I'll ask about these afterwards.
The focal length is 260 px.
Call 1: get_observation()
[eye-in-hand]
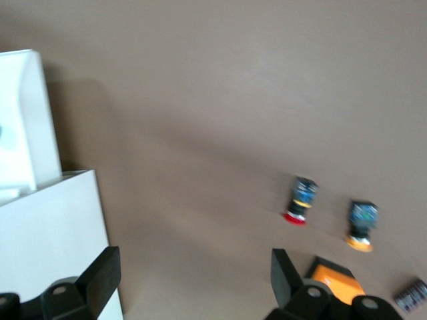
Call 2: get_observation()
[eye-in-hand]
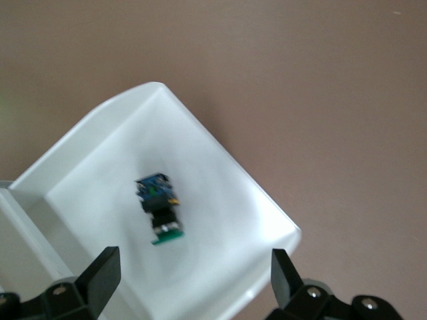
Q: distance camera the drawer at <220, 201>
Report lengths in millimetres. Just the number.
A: 310
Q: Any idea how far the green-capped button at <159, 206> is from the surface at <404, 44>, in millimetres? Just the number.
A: 411
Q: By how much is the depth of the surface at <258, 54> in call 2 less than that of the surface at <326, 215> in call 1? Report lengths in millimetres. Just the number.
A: 63
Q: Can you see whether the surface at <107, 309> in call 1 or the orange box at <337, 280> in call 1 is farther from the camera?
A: surface at <107, 309> in call 1
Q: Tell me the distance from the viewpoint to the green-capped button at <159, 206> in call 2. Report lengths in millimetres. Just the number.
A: 294
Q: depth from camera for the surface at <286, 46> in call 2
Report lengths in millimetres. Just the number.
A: 398
